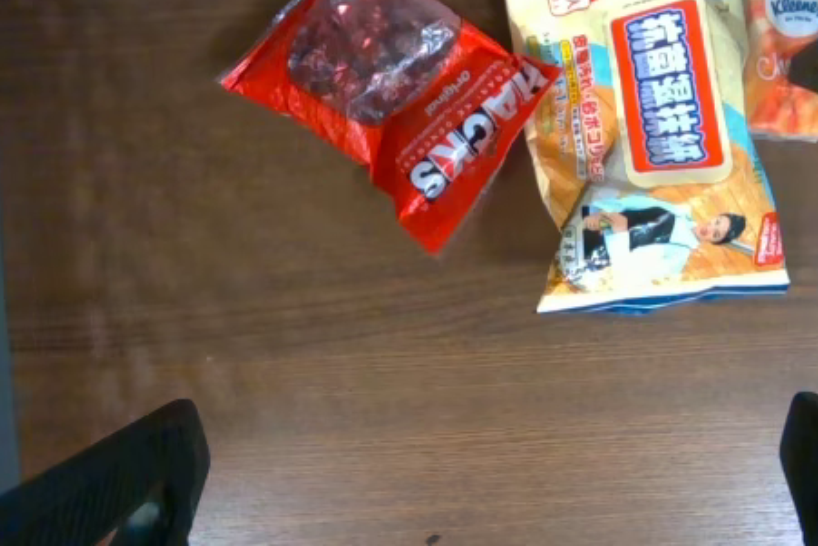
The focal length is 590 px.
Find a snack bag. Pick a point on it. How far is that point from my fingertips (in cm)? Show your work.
Where the fingertips would meet: at (491, 429), depth ≈ 9.5 cm
Snack bag: at (370, 64), depth ≈ 29.9 cm
Forward = object depth - fingertip depth = 29.9 - 9.5 = 20.4 cm
Right of the fingertips ≈ -6.3 cm
Down from the fingertips ≈ -11.3 cm
Total distance = √(forward² + right² + down²) = √(20.4² + (-6.3)² + (-11.3)²) = 24.2 cm
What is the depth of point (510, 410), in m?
0.334
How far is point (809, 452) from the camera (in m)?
0.088
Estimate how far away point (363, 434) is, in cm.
33.6
